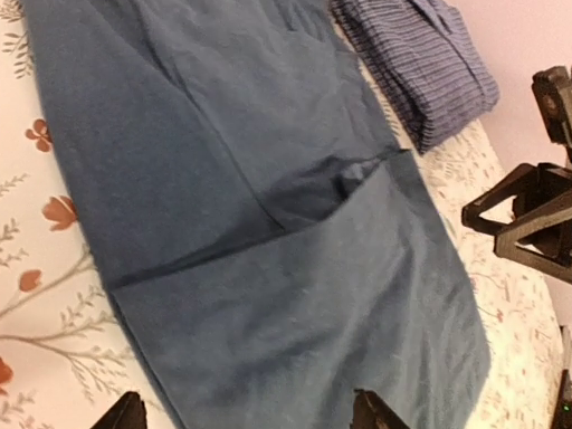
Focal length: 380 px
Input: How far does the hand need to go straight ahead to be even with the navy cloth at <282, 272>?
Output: 102 mm along the approach axis.
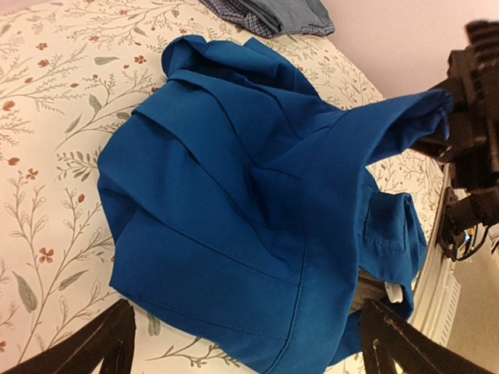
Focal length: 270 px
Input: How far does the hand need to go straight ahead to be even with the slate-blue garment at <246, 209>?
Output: 100 mm along the approach axis.
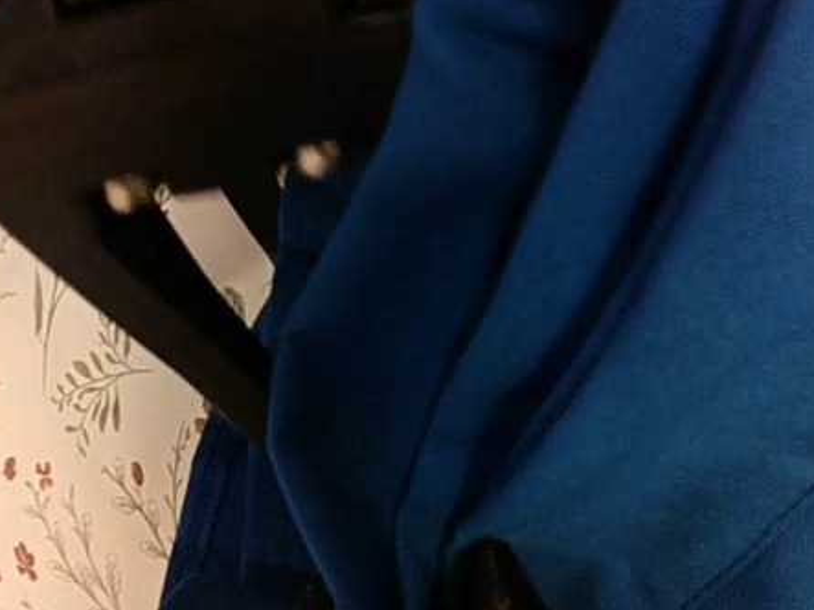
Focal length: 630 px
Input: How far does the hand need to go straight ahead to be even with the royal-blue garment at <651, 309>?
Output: 7 mm along the approach axis.
